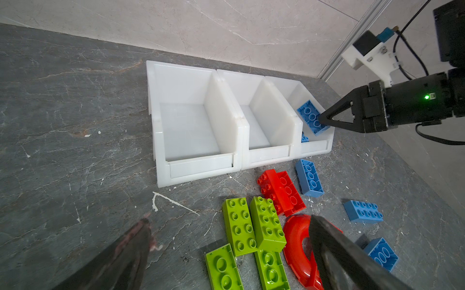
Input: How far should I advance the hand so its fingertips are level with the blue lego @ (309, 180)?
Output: approx. 17.7 centimeters
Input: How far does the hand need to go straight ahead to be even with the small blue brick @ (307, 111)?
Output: approx. 26.9 centimeters
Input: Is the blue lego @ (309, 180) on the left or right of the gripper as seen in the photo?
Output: right
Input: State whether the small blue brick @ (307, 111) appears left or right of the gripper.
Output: right
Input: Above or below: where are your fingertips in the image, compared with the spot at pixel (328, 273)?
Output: above
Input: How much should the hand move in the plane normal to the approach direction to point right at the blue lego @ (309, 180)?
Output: 14.8 centimeters right / 11.7 centimeters down
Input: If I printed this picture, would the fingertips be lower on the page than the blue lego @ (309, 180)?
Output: yes
